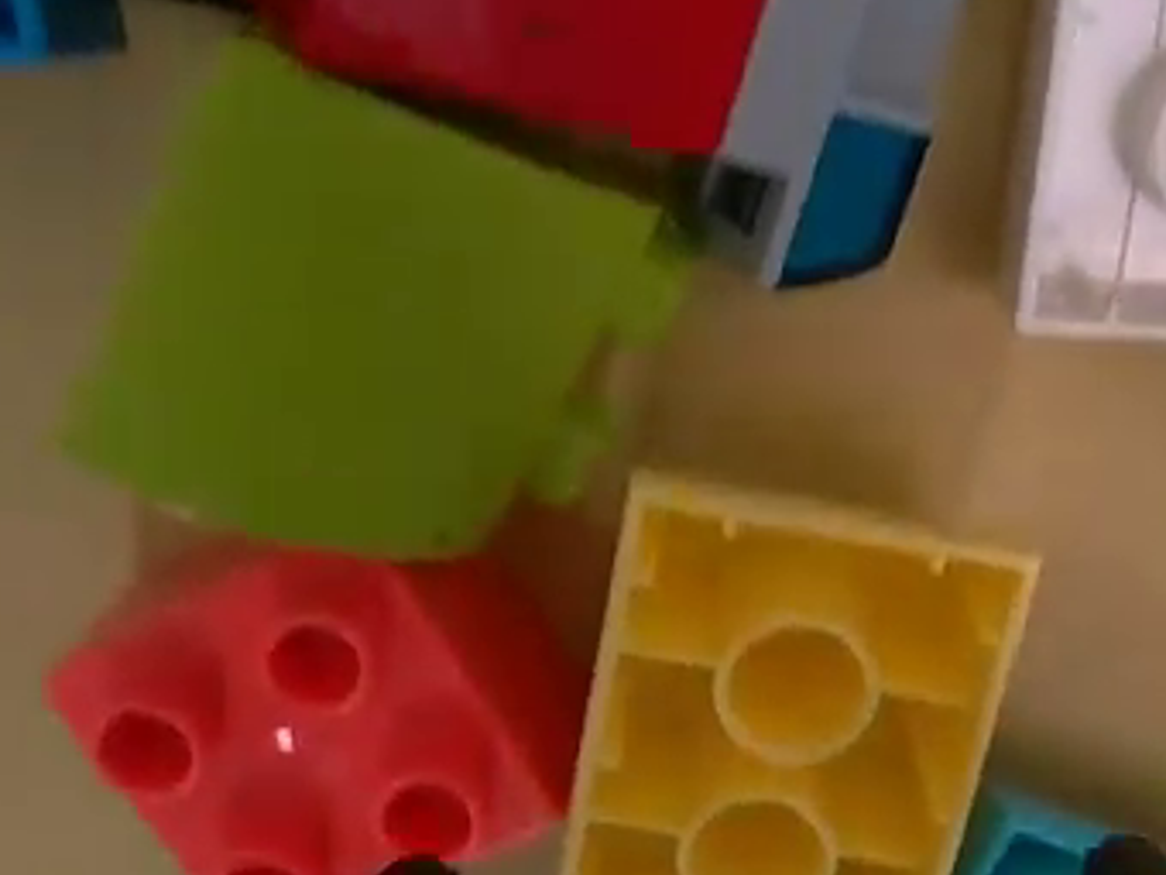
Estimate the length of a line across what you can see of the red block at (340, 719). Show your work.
Physical size ≈ 3.7 cm
Edge pixels: (140, 811), (543, 626)
Size in pixels = sqrt((543 - 140)^2 + (811 - 626)^2) = 443 px
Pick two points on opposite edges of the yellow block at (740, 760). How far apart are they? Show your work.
Physical size ≈ 3.4 cm
Edge pixels: (584, 731), (968, 803)
Size in pixels = sqrt((968 - 584)^2 + (803 - 731)^2) = 391 px
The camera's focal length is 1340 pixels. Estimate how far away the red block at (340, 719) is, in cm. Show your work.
Depth = focal length * physical size / size in pixels = 1340 * 3.7 / 443 = 11.2 cm
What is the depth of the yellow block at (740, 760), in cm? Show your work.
Depth = focal length * physical size / size in pixels = 1340 * 3.4 / 391 = 11.7 cm
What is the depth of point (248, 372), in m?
0.094
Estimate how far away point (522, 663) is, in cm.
12.2
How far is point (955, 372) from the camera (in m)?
0.124
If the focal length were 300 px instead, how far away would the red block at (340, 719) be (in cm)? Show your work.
Depth = focal length * physical size / size in pixels = 300 * 3.7 / 443 = 2.5 cm
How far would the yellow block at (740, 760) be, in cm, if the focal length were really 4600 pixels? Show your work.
Depth = focal length * physical size / size in pixels = 4600 * 3.4 / 391 = 40.0 cm
